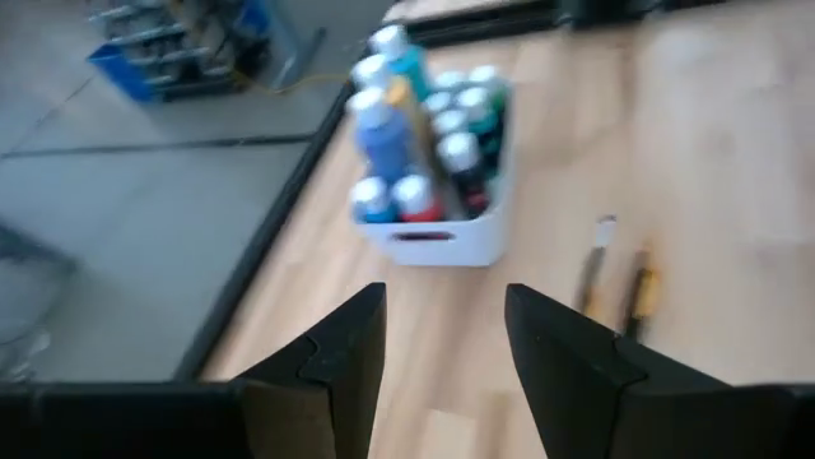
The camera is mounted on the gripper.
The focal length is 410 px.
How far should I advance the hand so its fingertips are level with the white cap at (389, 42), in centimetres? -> 32.3 cm ahead.
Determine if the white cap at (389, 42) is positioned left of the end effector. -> Yes
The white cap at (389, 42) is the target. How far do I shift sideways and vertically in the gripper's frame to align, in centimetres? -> Move the gripper 3.2 cm left and 9.1 cm up.
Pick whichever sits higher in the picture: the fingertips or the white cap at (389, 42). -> The white cap at (389, 42) is higher in the picture.
